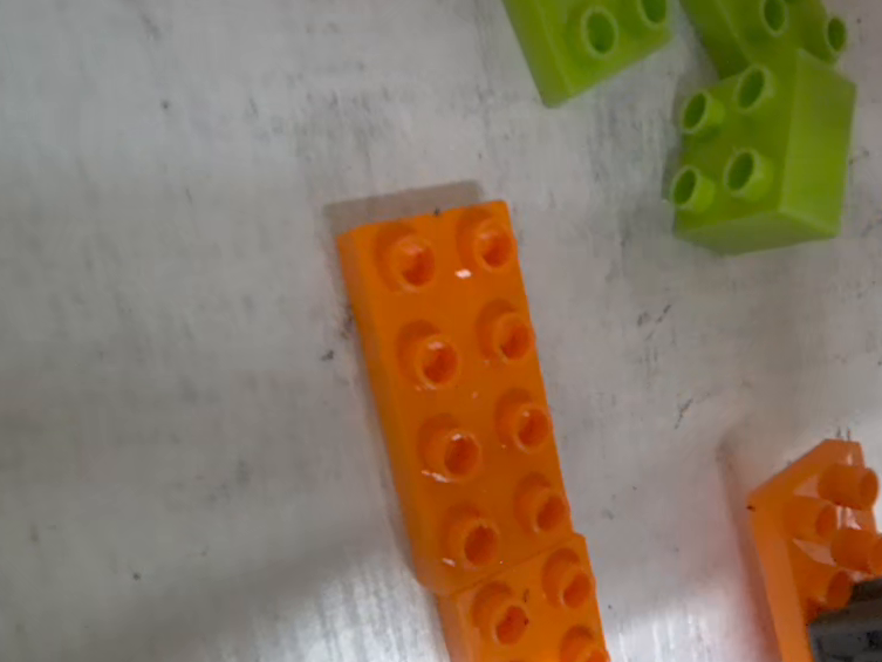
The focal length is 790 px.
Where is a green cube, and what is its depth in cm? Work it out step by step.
Location: (759, 184)
Edges: (684, 144), (848, 160)
Size in pixels = sqrt((848 - 684)^2 + (160 - 144)^2) = 165 px
Physical size: about 3.5 cm
Distance from the camera = focal length * physical size / size in pixels = 790 * 3.5 / 165 = 16.8 cm
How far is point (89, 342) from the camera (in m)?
0.117
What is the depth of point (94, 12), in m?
0.115
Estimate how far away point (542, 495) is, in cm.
14.6
